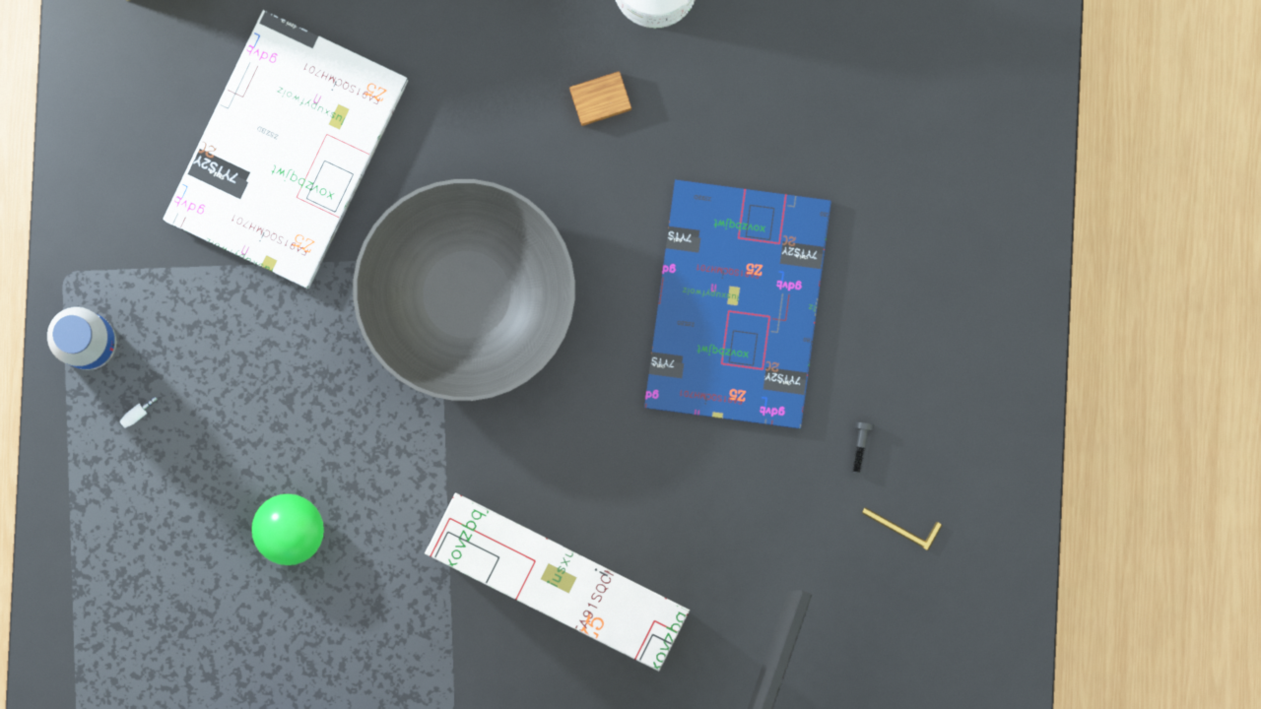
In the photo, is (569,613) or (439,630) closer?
(569,613)

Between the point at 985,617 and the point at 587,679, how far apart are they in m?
0.322

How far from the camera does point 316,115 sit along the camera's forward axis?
4586mm

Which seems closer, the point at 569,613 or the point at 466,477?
the point at 569,613

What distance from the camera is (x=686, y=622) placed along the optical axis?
15.074 feet

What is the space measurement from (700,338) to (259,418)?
0.359m

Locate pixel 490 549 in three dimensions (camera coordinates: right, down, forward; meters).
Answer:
(-0.105, 0.146, 4.292)

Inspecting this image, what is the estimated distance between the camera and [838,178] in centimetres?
460.9

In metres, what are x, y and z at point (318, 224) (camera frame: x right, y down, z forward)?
(-0.249, -0.104, 4.582)

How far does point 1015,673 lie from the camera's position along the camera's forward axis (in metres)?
4.593

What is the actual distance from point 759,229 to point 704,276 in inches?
2.25

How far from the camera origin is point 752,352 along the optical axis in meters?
4.592

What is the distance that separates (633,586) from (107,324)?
0.536 m

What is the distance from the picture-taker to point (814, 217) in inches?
180.97

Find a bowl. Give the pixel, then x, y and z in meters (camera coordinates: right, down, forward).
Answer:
(463,290), at (-0.134, -0.052, 4.601)

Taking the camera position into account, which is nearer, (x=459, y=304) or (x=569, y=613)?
(x=569, y=613)

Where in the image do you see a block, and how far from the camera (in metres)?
(600, 98), 4.593 metres

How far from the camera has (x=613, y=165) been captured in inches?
181.49

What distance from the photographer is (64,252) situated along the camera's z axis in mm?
4607
